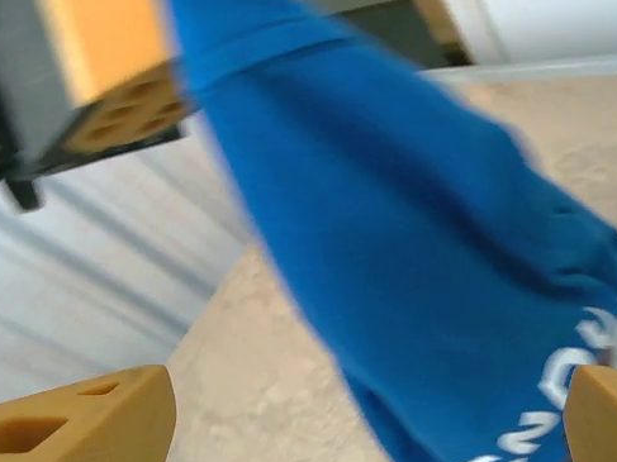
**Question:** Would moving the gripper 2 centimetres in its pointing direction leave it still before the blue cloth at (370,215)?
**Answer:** yes

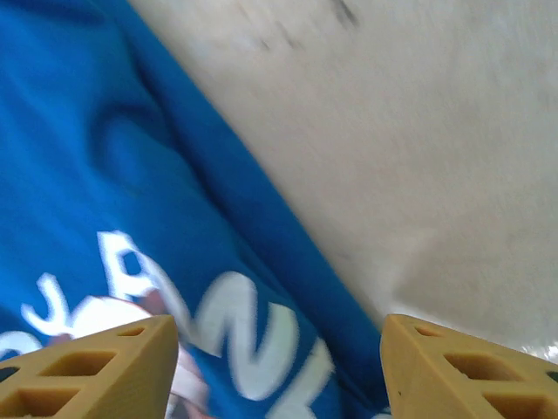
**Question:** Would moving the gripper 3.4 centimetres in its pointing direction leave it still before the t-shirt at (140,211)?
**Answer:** no

